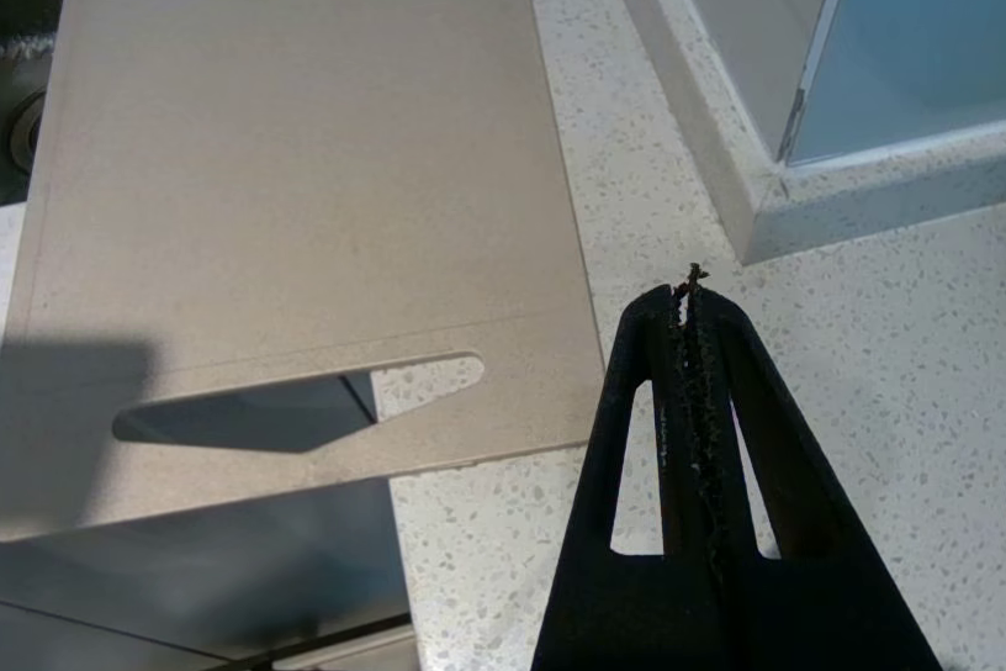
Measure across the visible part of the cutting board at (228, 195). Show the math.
Physical size ≈ 24.7 cm
Endpoints: (23, 231), (556, 140)
Size in pixels = sqrt((556 - 23)^2 + (231 - 140)^2) = 541 px
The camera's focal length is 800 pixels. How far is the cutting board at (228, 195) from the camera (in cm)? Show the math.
Distance from the camera = focal length * physical size / size in pixels = 800 * 24.7 / 541 = 36.5 cm
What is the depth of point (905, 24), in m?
0.28
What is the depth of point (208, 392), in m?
0.33
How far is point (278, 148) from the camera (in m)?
0.38
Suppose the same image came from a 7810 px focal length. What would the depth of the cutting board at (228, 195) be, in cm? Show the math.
Distance from the camera = focal length * physical size / size in pixels = 7810 * 24.7 / 541 = 356.6 cm
